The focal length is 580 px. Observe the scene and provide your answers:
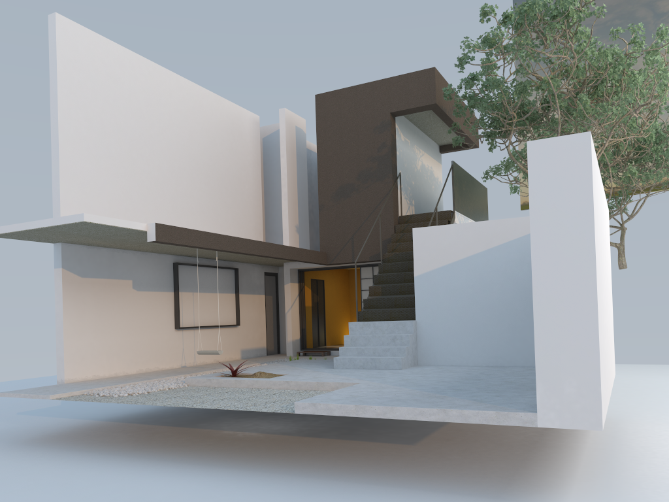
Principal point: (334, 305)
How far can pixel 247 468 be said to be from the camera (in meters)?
6.20

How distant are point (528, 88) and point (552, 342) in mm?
6067

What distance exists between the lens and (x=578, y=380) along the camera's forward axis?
4597mm

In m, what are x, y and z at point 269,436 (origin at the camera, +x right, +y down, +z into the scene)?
(-0.88, 1.78, 7.84)

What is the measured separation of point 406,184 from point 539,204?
8122 millimetres

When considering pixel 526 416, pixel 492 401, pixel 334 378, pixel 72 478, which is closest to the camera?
pixel 526 416

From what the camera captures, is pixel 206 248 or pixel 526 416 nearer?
pixel 526 416

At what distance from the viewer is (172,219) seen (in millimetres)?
11183

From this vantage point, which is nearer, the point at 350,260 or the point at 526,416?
the point at 526,416

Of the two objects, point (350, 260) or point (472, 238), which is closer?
point (472, 238)

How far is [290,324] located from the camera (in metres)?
13.4

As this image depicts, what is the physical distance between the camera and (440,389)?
641cm

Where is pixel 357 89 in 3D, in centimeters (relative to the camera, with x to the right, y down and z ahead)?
(49, -459, 1227)

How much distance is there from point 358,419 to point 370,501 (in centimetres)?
391

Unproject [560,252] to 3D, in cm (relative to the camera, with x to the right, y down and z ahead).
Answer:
(182, -43, 466)

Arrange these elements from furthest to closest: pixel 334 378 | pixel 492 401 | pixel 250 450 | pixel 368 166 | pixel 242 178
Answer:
pixel 242 178, pixel 368 166, pixel 334 378, pixel 250 450, pixel 492 401

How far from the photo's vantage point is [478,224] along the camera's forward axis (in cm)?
897

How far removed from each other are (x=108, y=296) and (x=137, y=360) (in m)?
1.29

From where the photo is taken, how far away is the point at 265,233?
14689 millimetres

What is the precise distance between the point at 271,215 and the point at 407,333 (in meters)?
6.56

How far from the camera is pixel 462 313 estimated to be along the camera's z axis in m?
9.08

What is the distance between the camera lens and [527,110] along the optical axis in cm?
1081

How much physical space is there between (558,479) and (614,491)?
52cm
